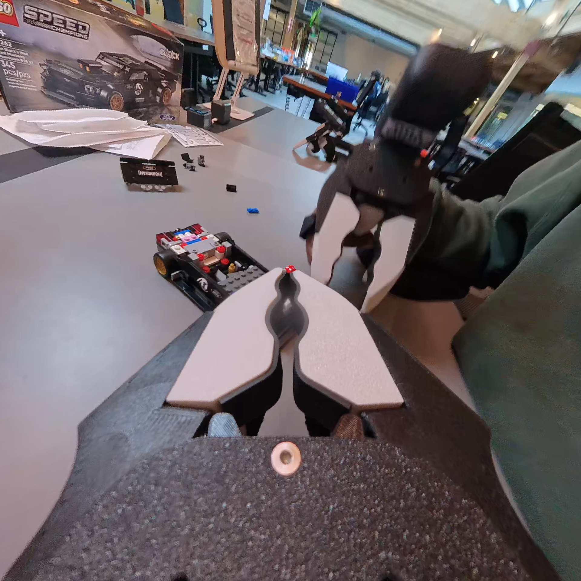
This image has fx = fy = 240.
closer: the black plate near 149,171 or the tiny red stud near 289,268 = tiny red stud
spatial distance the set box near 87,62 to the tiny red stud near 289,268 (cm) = 53.0
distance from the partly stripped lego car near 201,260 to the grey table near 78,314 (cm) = 9.9
